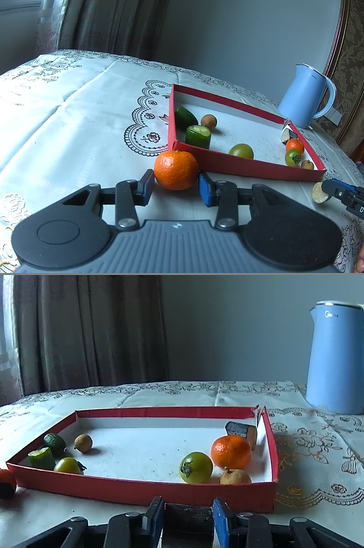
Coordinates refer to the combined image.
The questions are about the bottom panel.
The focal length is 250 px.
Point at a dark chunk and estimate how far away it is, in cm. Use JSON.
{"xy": [240, 430], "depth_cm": 29.4}
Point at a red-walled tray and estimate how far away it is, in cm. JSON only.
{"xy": [137, 491], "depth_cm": 21.6}
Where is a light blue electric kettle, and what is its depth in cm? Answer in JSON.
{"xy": [346, 358], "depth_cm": 39.0}
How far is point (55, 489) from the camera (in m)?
0.240
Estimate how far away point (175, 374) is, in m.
1.390
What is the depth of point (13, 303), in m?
0.630
